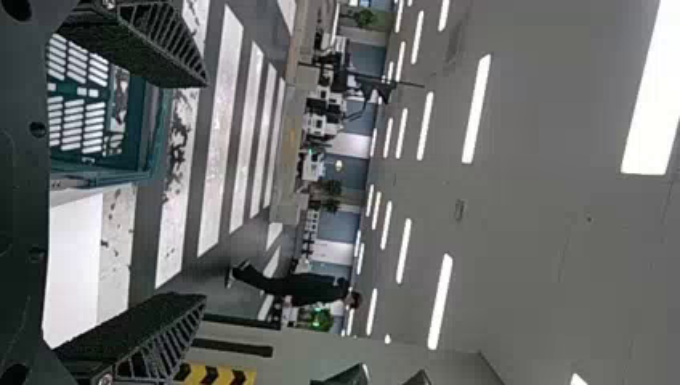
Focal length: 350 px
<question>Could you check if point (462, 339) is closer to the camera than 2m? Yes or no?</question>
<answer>No</answer>
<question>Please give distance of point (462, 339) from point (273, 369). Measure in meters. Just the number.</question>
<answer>2.03</answer>
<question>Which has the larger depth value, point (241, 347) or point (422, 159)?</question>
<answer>point (422, 159)</answer>
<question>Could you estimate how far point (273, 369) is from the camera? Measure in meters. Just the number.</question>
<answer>2.50</answer>
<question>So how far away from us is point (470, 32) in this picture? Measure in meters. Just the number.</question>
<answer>4.78</answer>
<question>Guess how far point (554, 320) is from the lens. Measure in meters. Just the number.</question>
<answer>2.25</answer>
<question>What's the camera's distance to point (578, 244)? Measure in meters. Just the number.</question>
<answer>2.14</answer>
